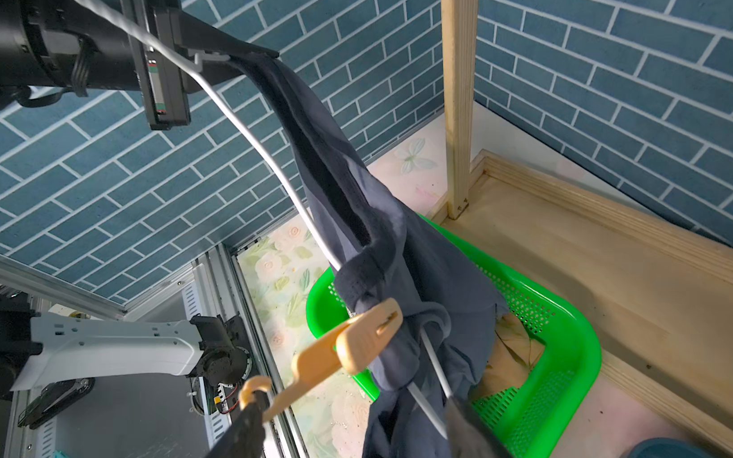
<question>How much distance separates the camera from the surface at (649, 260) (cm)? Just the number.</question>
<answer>52.2</answer>
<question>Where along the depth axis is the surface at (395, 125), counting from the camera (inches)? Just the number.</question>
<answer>32.8</answer>
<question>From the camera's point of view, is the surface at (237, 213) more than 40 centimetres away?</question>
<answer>Yes.</answer>
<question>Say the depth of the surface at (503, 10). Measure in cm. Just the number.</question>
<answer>62.6</answer>
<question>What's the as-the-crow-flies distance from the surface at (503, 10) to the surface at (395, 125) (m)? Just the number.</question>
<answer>0.312</answer>
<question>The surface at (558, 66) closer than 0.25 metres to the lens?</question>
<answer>No.</answer>
